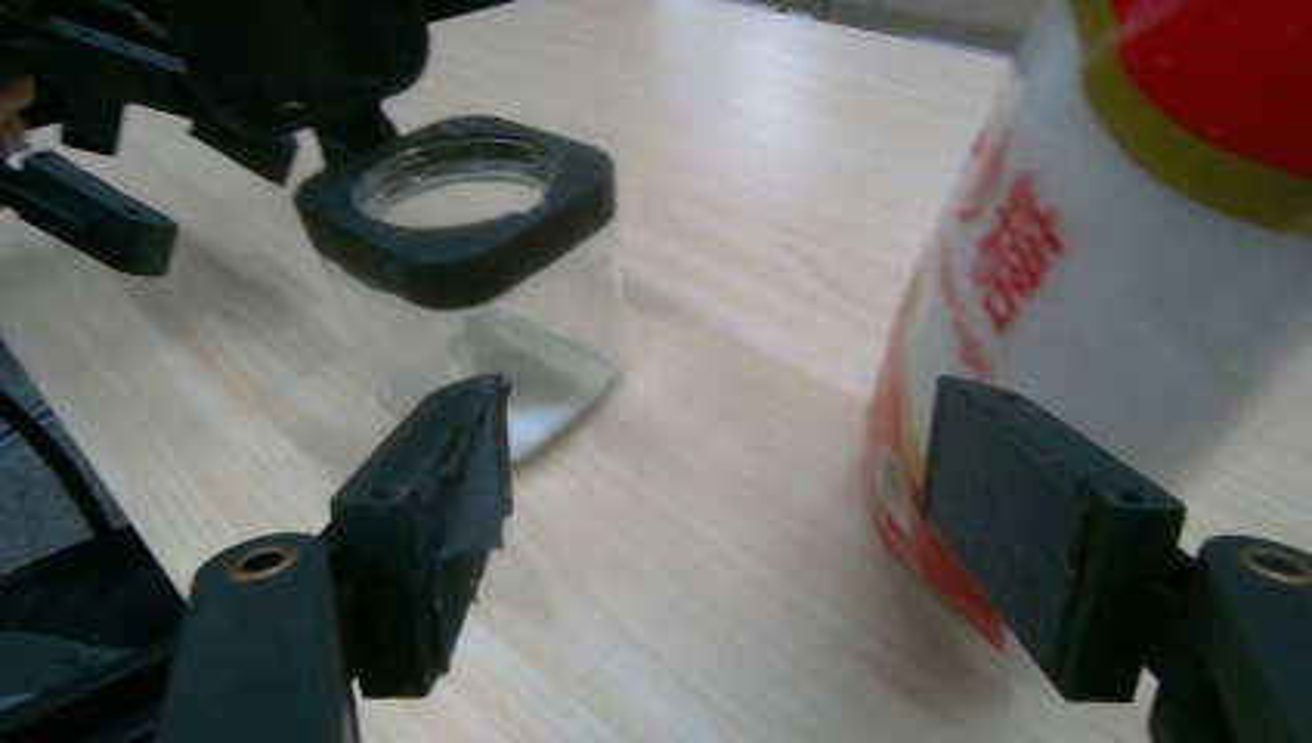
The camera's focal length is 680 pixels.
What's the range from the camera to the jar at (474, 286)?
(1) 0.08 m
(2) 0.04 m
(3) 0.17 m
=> (3)
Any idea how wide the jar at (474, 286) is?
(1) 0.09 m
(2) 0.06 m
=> (1)
